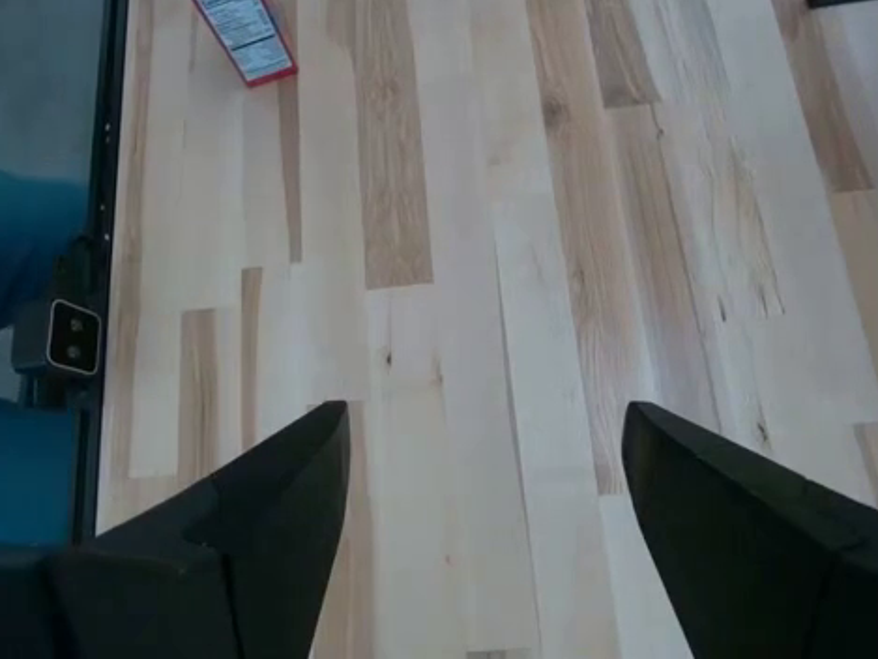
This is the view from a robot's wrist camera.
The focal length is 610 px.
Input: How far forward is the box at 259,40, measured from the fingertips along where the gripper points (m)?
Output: Around 0.370 m to go.
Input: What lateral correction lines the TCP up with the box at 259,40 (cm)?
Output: That's 13.3 cm to the left.
